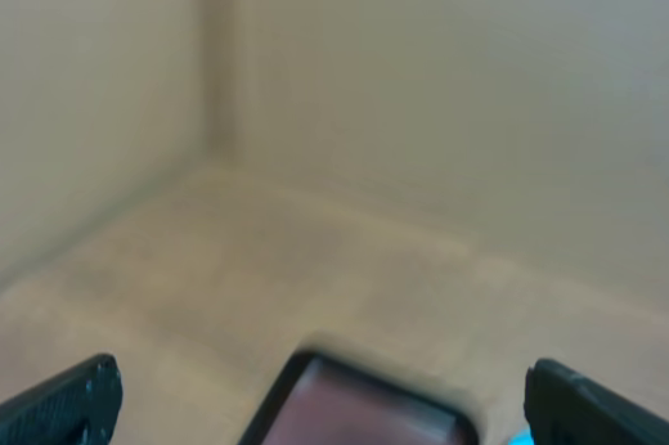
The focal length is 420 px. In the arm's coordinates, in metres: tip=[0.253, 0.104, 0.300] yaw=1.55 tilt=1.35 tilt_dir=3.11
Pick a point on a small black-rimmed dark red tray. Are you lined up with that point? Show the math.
Small black-rimmed dark red tray: pixel (284, 396)
Going straight down, the gripper lands: below the picture
Offset right in the picture ≈ -0.010 m
Offset up in the picture ≈ 0.166 m
Picture right, in the arm's axes = (cos(yaw), sin(yaw)) = (cos(1.55), sin(1.55)) = (0.021, 1.000)
Picture up, in the arm's axes = (-sin(yaw), cos(yaw)) = (-1.000, 0.021)
Move = offset right × picture right + offset up × picture up = -0.010 × (0.021, 1.000) + 0.166 × (-1.000, 0.021) = (-0.166, -0.007) m
Target = tip + move = (0.253, 0.104) + (-0.166, -0.007) = (0.087, 0.097) m
Distance to move = √((-0.166)² + (-0.007)²) = 0.166 m
Lined up (within 0.02 m)? 0.166 ≥ 0.02, so no
